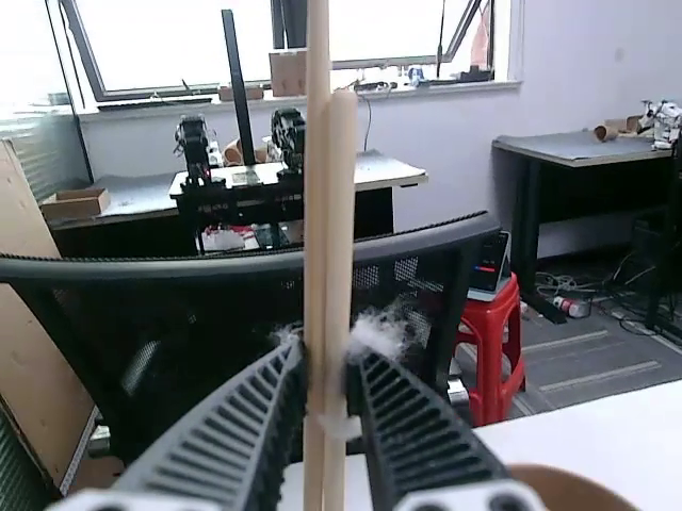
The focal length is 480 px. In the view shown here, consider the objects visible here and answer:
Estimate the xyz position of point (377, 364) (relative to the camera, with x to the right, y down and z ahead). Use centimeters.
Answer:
(0.9, 2.6, 11.5)

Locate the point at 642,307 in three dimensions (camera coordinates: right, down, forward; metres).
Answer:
(1.353, 0.224, 2.172)

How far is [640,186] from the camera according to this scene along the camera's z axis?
8.303ft

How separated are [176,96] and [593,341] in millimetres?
2084

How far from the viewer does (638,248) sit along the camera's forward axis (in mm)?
2237

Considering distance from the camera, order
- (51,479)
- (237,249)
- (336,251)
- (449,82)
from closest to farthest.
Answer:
(336,251)
(51,479)
(237,249)
(449,82)

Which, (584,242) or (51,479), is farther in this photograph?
(584,242)

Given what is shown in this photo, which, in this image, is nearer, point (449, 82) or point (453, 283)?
point (453, 283)

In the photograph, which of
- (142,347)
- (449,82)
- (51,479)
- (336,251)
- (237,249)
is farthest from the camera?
(449,82)

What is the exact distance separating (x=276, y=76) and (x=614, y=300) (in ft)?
6.101

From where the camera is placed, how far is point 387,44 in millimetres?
2377

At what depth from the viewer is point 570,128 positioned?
2472 millimetres

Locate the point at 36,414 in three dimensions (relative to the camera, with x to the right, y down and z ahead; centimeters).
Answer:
(-64.4, 33.4, 102.2)

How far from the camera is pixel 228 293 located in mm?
450

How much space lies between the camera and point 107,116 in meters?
2.112

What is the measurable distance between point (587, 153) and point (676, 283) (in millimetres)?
785

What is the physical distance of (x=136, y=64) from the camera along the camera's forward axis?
2.144 metres

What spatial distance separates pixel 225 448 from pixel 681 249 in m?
2.508

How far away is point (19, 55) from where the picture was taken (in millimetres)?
1543

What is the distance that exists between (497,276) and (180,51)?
170.0cm

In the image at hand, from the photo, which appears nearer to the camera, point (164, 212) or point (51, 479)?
point (51, 479)

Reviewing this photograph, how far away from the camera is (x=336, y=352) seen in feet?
0.419

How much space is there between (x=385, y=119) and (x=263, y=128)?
22.45 inches
